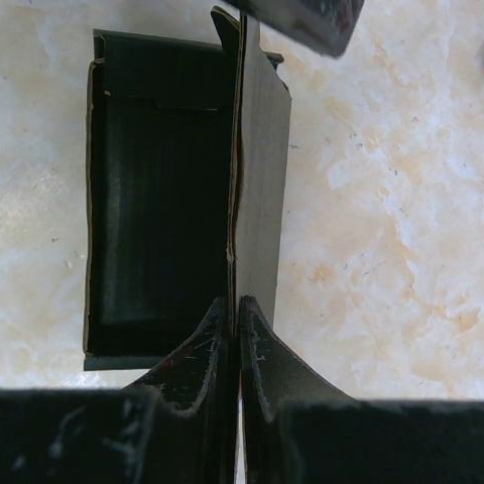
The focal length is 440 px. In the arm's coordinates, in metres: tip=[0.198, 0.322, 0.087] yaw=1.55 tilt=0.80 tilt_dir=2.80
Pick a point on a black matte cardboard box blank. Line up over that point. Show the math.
Black matte cardboard box blank: pixel (187, 98)
Going straight down, the gripper lands at: (195, 271)
Error right in the picture ≈ -0.004 m
Error up in the picture ≈ 0.081 m
Picture right, in the arm's axes = (cos(yaw), sin(yaw)) = (cos(1.55), sin(1.55)) = (0.021, 1.000)
Picture up, in the arm's axes = (-sin(yaw), cos(yaw)) = (-1.000, 0.021)
Move = error right * picture right + error up * picture up = -0.004 * (0.021, 1.000) + 0.081 * (-1.000, 0.021) = (-0.081, -0.002) m
Goal = tip + move = (0.198, 0.322) + (-0.081, -0.002) = (0.117, 0.320) m
Distance to move = sqrt((-0.081)^2 + (-0.002)^2) = 0.081 m
Lined up to begin with (within 0.02 m)? 0.081 >= 0.02, so no
